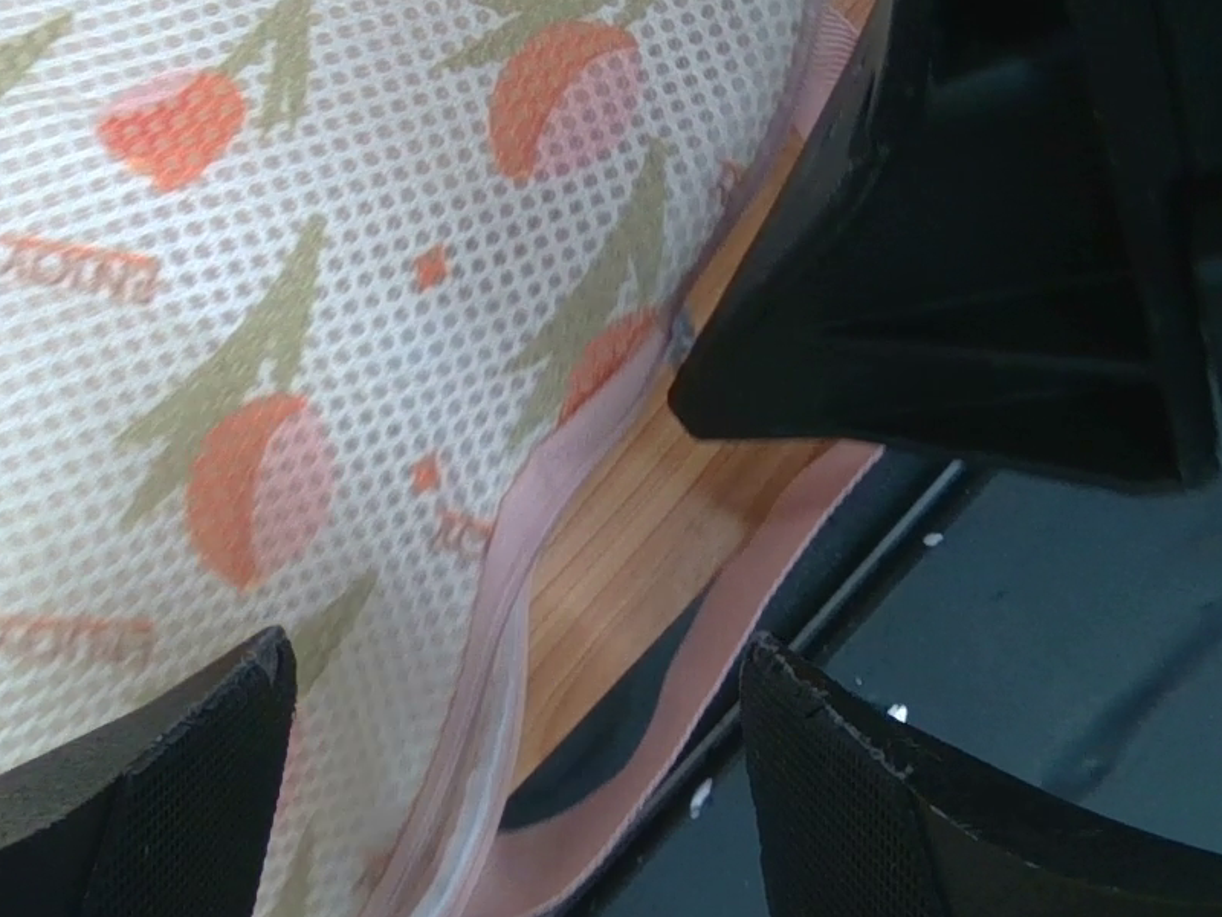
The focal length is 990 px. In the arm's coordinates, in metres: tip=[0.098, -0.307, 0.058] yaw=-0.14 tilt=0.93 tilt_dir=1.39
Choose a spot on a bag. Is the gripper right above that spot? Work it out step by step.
Bag: at (101, 301)
Where the gripper would land: (510, 656)
Offset right in the picture ≈ -0.062 m
Offset up in the picture ≈ 0.054 m
Picture right, in the arm's axes = (cos(yaw), sin(yaw)) = (cos(-0.14), sin(-0.14)) = (0.990, -0.140)
Picture up, in the arm's axes = (-sin(yaw), cos(yaw)) = (0.140, 0.990)
Move = offset right × picture right + offset up × picture up = -0.062 × (0.990, -0.140) + 0.054 × (0.140, 0.990) = (-0.054, 0.062) m
Goal = tip + move = (0.098, -0.307) + (-0.054, 0.062) = (0.044, -0.245) m
Distance to move = √((-0.054)² + 0.062²) = 0.082 m
Lined up (within 0.02 m)? 0.082 ≥ 0.02, so no
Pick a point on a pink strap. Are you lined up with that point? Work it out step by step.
Pink strap: at (543, 859)
Where the gripper would land: (510, 656)
Offset right in the picture ≈ 0.009 m
Offset up in the picture ≈ -0.043 m
Picture right, in the arm's axes = (cos(yaw), sin(yaw)) = (cos(-0.14), sin(-0.14)) = (0.990, -0.140)
Picture up, in the arm's axes = (-sin(yaw), cos(yaw)) = (0.140, 0.990)
Move = offset right × picture right + offset up × picture up = 0.009 × (0.990, -0.140) + (-0.043) × (0.140, 0.990) = (0.003, -0.044) m
Goal = tip + move = (0.098, -0.307) + (0.003, -0.044) = (0.101, -0.351) m
Distance to move = √(0.003² + (-0.044)²) = 0.044 m
Lined up (within 0.02 m)? 0.044 ≥ 0.02, so no
